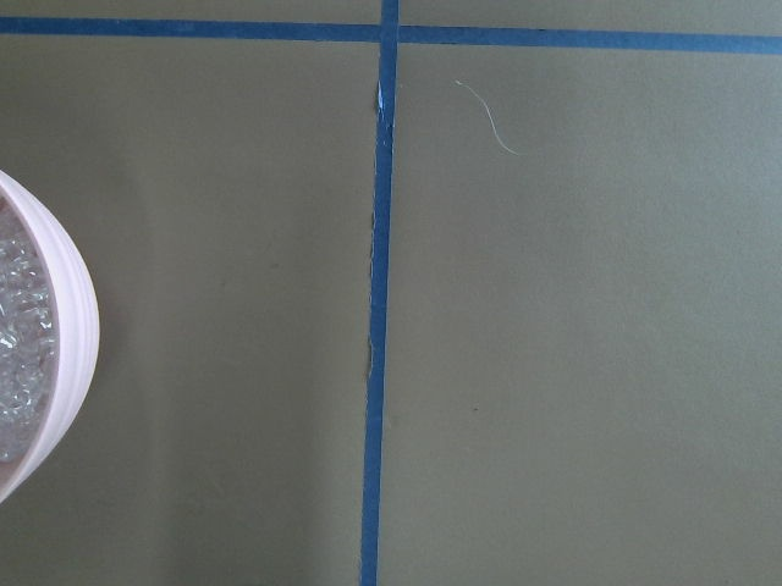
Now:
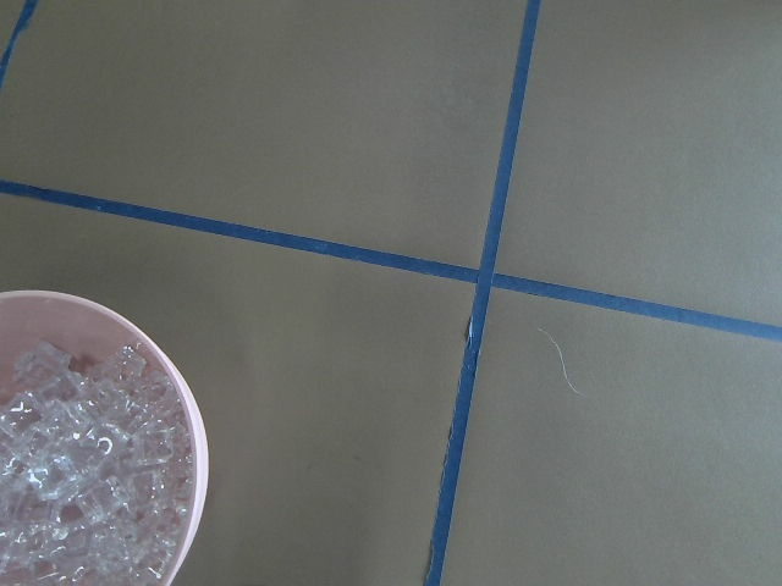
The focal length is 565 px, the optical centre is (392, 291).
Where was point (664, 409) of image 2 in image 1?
[611, 154]
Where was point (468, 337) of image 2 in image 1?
[379, 108]
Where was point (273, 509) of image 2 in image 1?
[193, 334]
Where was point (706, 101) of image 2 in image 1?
out of view
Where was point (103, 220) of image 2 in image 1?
out of view
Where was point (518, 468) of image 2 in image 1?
[454, 246]
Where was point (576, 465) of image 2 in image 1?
[517, 233]
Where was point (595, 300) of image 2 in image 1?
[523, 39]
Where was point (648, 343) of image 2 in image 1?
[588, 80]
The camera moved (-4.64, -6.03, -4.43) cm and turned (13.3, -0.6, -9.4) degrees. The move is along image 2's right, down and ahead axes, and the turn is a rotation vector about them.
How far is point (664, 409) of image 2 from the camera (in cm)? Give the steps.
Match in image 1: (611, 154)
Lens distortion: small
Without the rotation = (611, 154) rotated by (-13.3, 0.6, 9.4) degrees = (622, 324)
Disparity in y = 324 - 409 = -85 px
Pixels from centre = 324 - 291 = 33 px
Depth = (focal length × move down - pixels from centre × move ahead) / disparity = (565 × (-6.03) - 33 × (-4.43)) / (-85) = (-3406.95 - (-146.19)) / (-85) = -3260.76 / (-85) = 38.4 cm
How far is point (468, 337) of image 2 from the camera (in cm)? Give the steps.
Match in image 1: (379, 108)
Lens distortion: small
Without the rotation = (379, 108) rotated by (-13.3, 0.6, 9.4) degrees = (404, 245)
Disparity in y = 245 - 337 = -92 px
Pixels from centre = 245 - 291 = -46 px
Depth = (focal length × move down - pixels from centre × move ahead) / disparity = (565 × (-6.03) - (-46) × (-4.43)) / (-92) = (-3406.95 - 203.78) / (-92) = -3610.73 / (-92) = 39.2 cm
